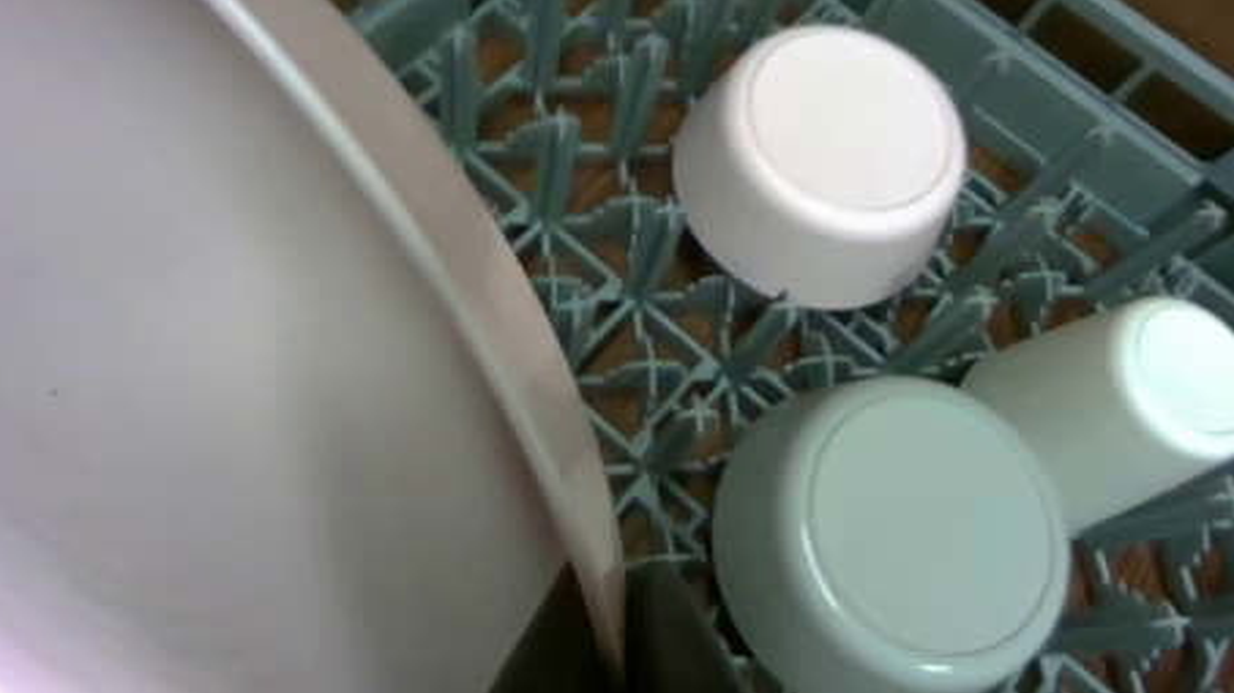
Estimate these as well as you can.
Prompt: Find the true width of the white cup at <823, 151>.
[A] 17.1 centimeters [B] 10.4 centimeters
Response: B

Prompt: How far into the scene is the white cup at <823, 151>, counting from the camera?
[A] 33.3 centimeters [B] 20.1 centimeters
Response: A

